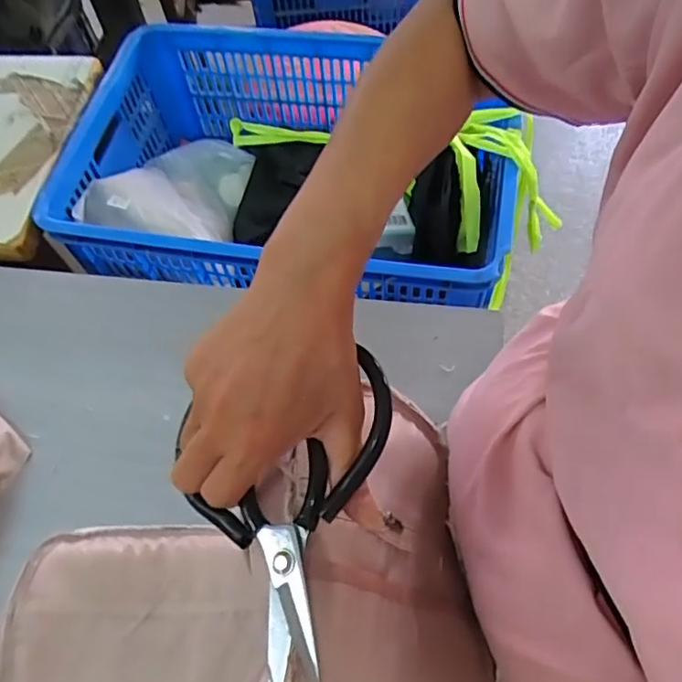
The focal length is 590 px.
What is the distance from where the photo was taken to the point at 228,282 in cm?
77.2

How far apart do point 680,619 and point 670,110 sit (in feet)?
0.639

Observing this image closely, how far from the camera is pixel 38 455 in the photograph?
60.7 cm

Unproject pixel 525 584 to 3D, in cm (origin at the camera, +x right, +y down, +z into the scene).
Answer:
(10.7, 14.1, 34.2)

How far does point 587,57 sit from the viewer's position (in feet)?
0.913

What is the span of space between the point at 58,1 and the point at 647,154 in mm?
1362

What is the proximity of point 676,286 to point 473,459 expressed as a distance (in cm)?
20.9

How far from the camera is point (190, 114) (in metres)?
1.003

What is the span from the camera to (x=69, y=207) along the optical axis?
783 millimetres

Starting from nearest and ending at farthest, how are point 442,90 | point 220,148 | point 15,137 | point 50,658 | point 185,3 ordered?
point 442,90 → point 50,658 → point 15,137 → point 220,148 → point 185,3

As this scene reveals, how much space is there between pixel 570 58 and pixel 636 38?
4.3 centimetres

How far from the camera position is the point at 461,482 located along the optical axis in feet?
1.340

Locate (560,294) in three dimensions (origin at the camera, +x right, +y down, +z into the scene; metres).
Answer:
(0.561, -0.118, 1.505)

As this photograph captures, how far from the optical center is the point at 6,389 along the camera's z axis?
0.637 m

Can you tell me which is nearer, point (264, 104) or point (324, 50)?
point (324, 50)

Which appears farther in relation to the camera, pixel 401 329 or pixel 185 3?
pixel 185 3

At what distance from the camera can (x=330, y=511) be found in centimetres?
29.6

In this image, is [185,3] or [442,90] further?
[185,3]

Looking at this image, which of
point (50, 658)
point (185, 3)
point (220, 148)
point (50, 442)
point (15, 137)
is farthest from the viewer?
point (185, 3)

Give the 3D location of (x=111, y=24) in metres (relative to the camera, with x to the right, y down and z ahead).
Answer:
(-0.596, -0.825, 1.535)

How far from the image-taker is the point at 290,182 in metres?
0.900

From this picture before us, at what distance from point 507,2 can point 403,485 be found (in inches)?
12.34

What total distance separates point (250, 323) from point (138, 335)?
0.389 metres
